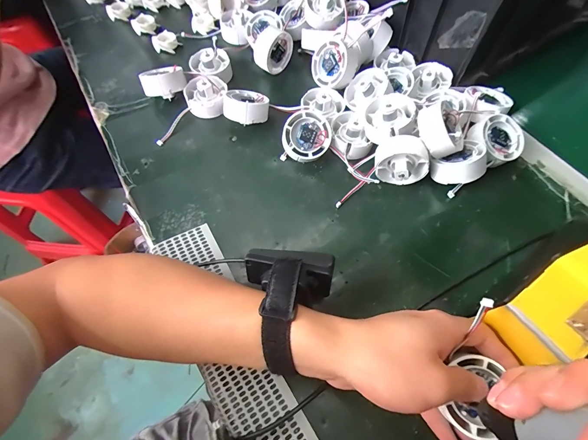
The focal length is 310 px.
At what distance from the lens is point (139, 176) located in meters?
0.359

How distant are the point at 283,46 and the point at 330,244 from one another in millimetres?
290

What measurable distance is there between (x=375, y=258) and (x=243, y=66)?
37.8 cm

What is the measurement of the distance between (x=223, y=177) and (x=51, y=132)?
0.564 metres

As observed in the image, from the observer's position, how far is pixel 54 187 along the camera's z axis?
0.728 metres

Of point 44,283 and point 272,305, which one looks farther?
point 44,283

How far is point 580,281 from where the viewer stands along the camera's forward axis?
207mm

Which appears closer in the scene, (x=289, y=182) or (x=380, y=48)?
(x=289, y=182)

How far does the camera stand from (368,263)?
0.297 metres

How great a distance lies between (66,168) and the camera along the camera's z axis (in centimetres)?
69.9

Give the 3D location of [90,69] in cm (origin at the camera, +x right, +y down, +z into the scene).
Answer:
(-32.1, -23.7, 48.5)

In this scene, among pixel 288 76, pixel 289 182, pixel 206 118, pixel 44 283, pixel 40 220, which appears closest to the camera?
pixel 44 283

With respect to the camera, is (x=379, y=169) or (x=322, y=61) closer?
(x=379, y=169)

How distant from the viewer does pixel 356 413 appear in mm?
245

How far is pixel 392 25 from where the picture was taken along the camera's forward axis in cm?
41.0

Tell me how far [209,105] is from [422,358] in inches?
14.21

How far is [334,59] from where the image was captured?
373mm

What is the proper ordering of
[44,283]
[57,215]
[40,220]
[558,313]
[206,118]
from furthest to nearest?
[40,220] → [57,215] → [206,118] → [44,283] → [558,313]

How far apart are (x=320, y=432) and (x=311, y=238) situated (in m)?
0.166

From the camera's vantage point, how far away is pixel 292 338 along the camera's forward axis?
0.205 metres

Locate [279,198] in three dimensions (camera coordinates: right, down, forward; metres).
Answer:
(-0.016, -0.024, 0.344)

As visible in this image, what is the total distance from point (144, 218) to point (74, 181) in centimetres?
54.5

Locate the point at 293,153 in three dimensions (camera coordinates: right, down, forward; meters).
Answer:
(0.000, -0.076, 0.353)
